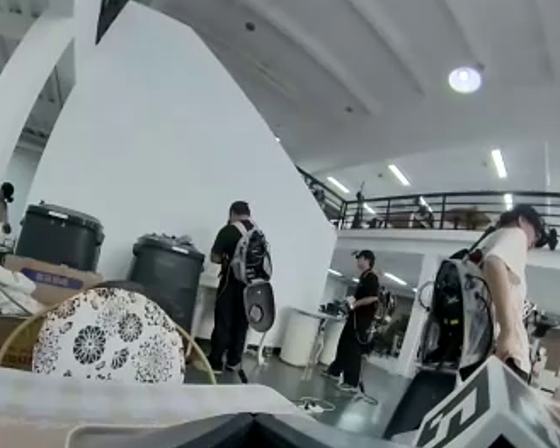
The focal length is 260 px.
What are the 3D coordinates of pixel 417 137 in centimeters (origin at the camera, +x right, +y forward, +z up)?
(318.4, 586.7, 210.8)

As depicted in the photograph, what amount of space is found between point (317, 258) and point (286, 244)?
2.060 ft

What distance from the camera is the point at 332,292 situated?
7.054 m

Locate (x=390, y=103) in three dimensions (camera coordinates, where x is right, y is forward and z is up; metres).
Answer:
(2.529, 5.819, 2.834)

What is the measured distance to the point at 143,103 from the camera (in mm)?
2318

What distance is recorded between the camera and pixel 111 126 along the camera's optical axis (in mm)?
2113

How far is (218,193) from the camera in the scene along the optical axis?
2.772 meters

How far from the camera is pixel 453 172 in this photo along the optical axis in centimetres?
649.3

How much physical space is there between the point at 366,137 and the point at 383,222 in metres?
2.232

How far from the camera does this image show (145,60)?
234.5 centimetres

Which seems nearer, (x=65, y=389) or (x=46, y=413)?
(x=46, y=413)

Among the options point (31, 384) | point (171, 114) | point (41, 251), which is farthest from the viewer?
point (171, 114)

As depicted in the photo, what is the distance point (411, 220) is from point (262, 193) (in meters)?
3.600

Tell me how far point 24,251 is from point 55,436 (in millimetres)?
1652

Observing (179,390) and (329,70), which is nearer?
(179,390)

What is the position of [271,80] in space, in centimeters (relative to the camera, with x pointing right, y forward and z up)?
(-13.5, 595.9, 335.7)

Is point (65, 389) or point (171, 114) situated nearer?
point (65, 389)

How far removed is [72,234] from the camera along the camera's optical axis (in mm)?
1330

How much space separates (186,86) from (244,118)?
74.7 cm

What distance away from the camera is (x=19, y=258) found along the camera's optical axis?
3.320ft

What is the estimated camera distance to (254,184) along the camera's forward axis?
10.111 ft

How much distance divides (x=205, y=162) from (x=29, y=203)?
5.635ft

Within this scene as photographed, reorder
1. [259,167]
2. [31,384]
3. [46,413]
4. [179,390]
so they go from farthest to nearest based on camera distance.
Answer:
[259,167], [179,390], [31,384], [46,413]
